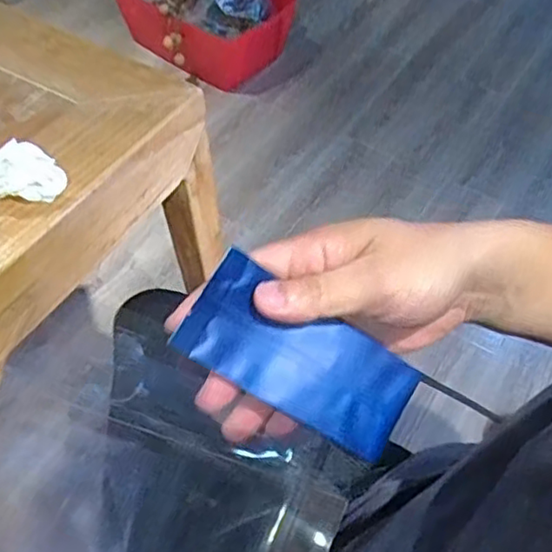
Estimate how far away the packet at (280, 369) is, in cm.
31.8
